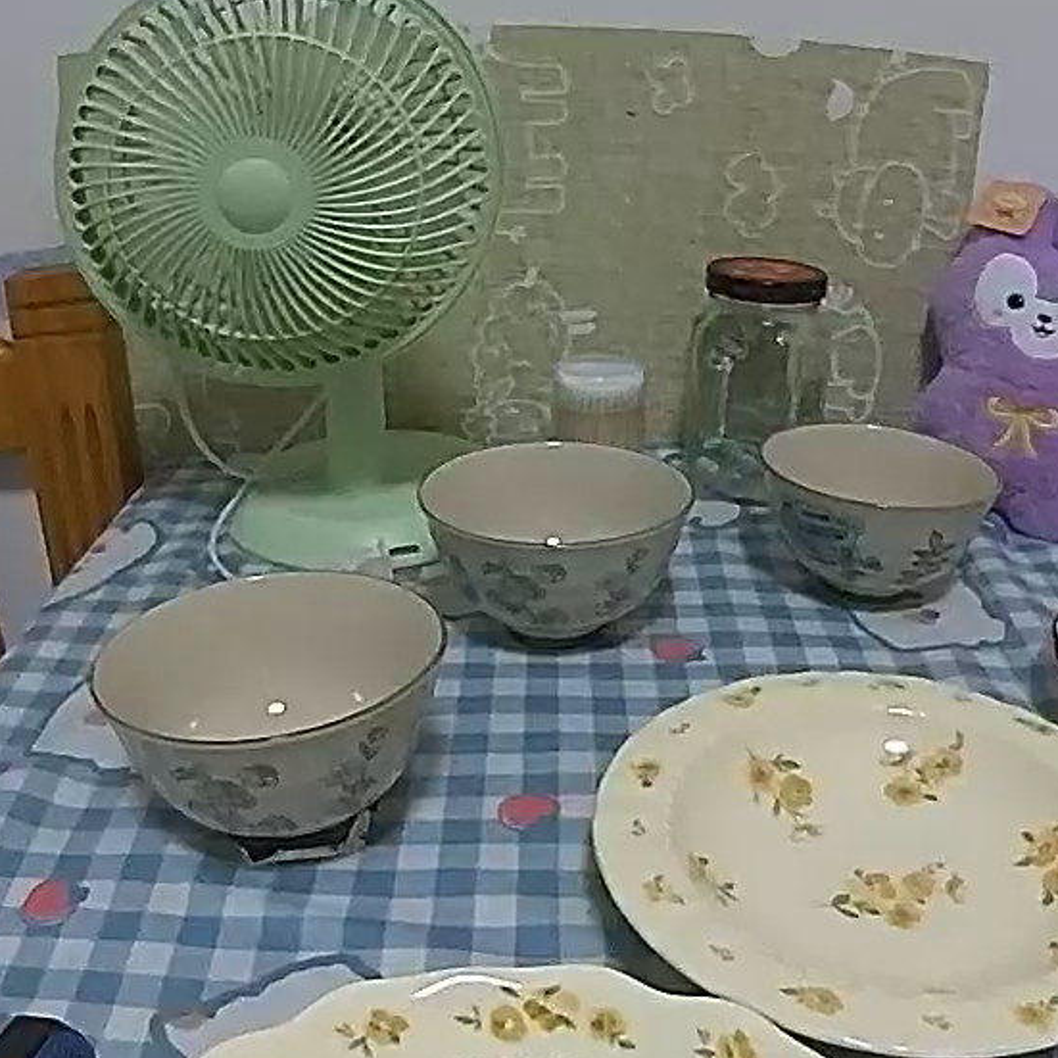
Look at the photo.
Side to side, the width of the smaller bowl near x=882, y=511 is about 10.4 cm.
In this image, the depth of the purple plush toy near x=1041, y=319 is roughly 65.1 cm.
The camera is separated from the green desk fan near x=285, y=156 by 47.0 cm.
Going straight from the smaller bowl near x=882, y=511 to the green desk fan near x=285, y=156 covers 31.7 cm.
